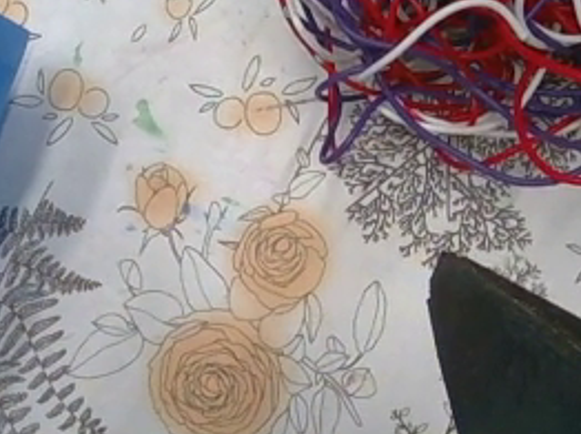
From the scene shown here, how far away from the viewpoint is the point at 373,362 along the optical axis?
0.834 feet

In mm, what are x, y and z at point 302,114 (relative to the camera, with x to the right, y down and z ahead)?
(3, -30, 255)

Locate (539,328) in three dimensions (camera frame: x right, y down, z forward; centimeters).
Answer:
(3.0, 1.4, 11.3)

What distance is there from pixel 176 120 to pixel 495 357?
0.504 ft

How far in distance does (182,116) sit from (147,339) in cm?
6.7

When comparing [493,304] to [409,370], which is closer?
[493,304]

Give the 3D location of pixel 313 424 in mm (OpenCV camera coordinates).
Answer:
(6, 59, 255)

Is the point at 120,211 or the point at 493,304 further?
the point at 120,211

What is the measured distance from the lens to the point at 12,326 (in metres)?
0.26

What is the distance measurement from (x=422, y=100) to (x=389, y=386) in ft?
0.27

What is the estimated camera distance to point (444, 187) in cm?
25.3

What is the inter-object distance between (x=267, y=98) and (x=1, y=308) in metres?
0.10

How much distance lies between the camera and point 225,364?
0.26m

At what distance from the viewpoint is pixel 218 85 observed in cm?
25.7

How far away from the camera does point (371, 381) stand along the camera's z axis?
254mm

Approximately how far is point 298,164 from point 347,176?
1.4 cm

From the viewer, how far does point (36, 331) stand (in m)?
0.26

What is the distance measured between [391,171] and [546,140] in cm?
4.2

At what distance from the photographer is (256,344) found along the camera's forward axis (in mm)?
256

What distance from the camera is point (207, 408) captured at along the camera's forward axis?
10.12 inches
